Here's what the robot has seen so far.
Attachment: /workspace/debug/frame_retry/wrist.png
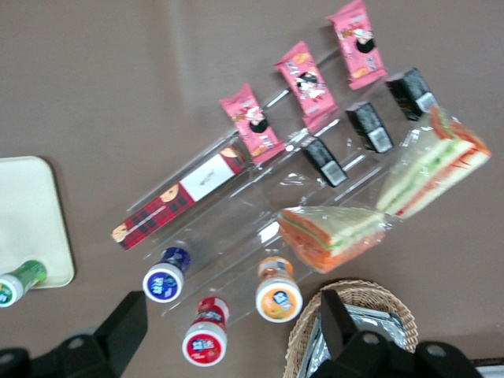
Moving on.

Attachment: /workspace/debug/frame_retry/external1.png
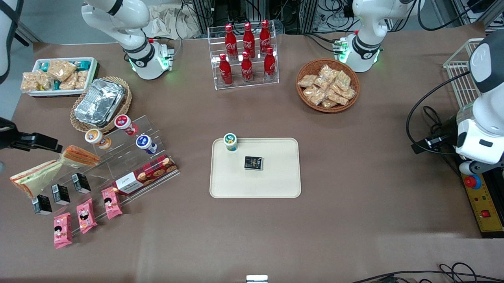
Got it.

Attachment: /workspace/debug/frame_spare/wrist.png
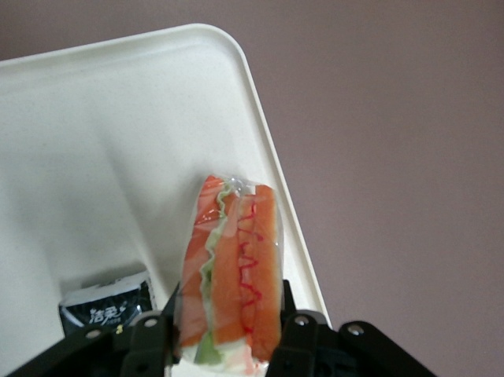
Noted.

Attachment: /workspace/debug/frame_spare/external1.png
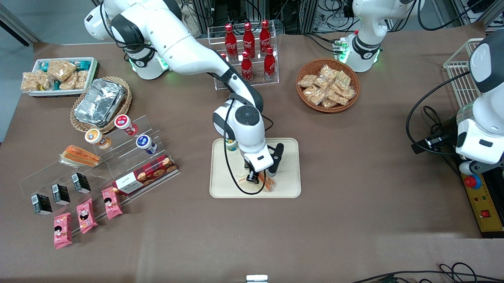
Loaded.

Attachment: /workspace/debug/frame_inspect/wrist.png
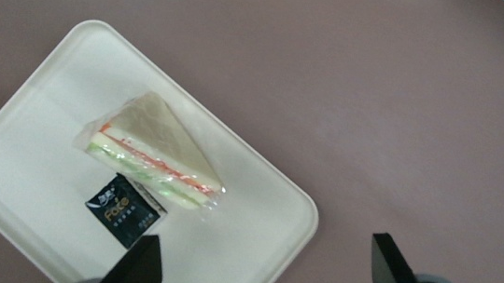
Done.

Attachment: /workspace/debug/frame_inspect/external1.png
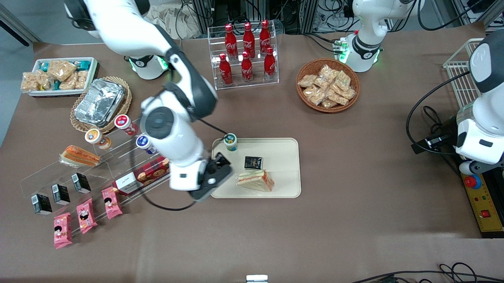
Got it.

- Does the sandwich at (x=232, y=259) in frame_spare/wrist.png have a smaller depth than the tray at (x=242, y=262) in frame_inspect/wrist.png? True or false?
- true
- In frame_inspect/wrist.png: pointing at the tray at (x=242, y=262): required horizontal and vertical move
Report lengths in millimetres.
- left: 50 millimetres; down: 152 millimetres
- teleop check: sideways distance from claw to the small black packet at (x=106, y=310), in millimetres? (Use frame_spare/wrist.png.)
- left: 83 millimetres
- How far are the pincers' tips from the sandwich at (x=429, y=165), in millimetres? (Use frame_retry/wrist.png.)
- 282 millimetres
